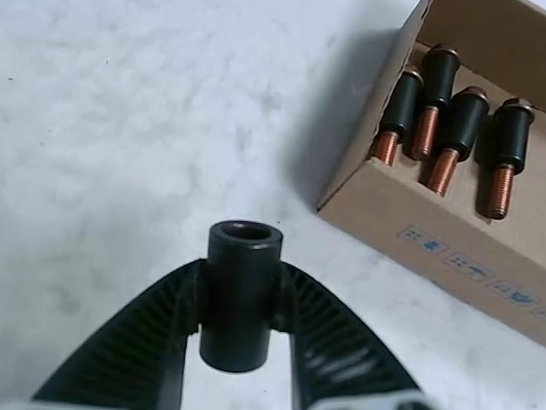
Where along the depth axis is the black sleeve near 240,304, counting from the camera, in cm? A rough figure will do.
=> 12
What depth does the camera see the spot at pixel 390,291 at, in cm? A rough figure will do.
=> 22
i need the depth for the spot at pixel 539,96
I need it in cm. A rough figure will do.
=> 27
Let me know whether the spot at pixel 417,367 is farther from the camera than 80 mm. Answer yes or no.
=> Yes
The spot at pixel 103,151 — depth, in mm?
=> 214
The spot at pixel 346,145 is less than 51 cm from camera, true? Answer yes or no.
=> Yes
